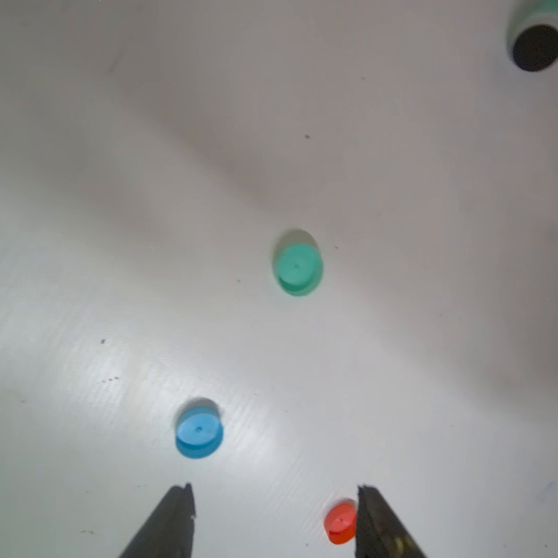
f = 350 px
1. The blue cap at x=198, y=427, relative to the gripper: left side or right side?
Left.
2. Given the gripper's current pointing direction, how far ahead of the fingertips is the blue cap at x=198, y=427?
That'd be 8cm.
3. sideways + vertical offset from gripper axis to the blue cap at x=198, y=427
Shift 4cm to the left and 5cm down.
